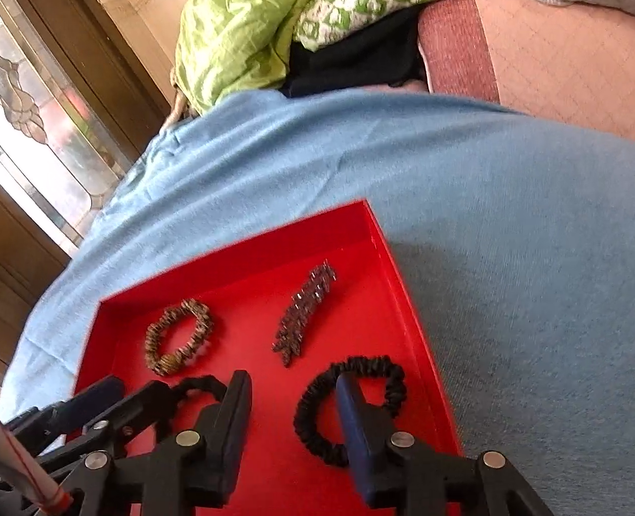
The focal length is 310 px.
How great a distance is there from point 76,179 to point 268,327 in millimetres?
892

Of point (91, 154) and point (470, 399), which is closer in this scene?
point (470, 399)

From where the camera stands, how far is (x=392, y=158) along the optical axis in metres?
0.28

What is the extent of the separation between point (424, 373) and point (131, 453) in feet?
0.62

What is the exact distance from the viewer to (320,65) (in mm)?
444

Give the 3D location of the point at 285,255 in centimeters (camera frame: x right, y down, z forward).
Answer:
(-2.2, -0.2, 21.7)

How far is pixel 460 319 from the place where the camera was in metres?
0.16

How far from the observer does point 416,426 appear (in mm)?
123

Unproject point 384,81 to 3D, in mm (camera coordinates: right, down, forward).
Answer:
(109, -281, 428)

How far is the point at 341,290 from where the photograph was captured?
19.4 cm

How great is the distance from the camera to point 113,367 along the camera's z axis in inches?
8.07

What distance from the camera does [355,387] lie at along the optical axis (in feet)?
0.33

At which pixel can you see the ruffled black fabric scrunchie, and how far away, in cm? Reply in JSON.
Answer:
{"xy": [391, 385], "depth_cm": 13.3}

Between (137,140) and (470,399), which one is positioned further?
(137,140)

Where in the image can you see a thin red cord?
(17,453)

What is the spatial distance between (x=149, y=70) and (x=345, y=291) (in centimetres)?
107.1

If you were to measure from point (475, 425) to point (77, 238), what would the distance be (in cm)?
99.8

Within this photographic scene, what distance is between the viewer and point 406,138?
299mm
